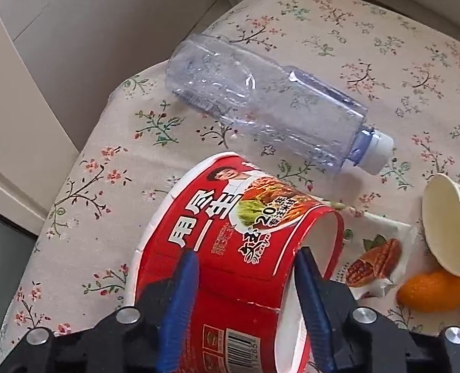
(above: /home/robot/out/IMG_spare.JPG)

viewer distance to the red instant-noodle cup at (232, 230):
11.6 cm.
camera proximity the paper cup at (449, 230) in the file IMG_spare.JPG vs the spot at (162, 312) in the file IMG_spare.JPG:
The spot at (162, 312) in the file IMG_spare.JPG.
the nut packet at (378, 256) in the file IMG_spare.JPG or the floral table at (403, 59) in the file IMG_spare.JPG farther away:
The floral table.
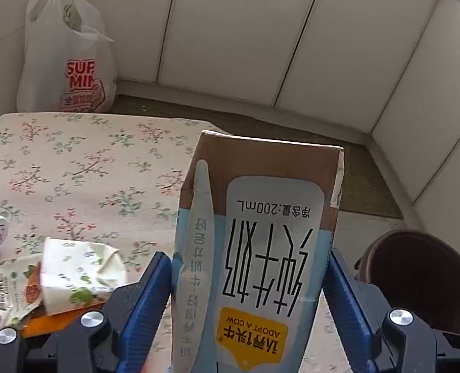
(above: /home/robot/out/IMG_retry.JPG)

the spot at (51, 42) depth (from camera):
63.6 cm.
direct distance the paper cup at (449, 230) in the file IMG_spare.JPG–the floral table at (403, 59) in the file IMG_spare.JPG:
21.7 cm.
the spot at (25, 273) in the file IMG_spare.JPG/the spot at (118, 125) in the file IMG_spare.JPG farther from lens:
The spot at (118, 125) in the file IMG_spare.JPG.
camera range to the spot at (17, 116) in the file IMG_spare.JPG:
15.6 cm.
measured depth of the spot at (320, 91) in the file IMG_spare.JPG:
20.6 cm.
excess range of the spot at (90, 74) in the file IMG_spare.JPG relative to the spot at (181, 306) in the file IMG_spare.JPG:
29.5 cm.
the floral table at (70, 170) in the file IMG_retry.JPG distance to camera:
38.0 cm.
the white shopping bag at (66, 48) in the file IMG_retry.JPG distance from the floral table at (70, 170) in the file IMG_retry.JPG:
48.0 cm.
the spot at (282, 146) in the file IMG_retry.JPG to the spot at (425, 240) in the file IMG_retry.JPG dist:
43.6 cm.
